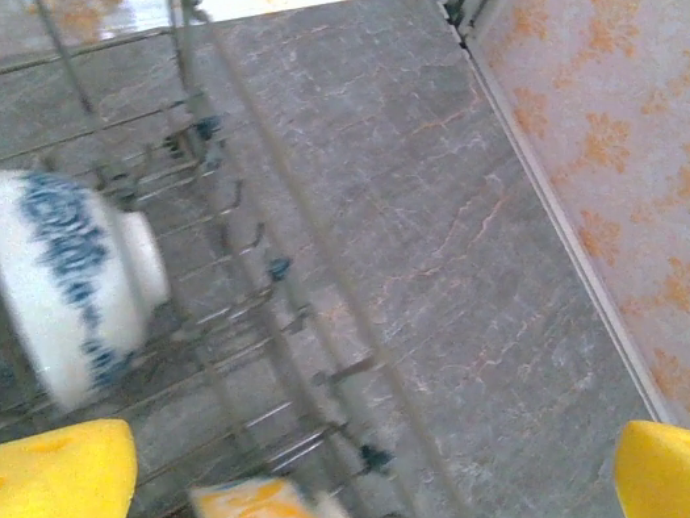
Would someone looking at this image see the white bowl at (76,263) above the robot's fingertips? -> yes
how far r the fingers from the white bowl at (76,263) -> approx. 163 millimetres
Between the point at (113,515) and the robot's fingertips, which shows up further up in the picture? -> the robot's fingertips
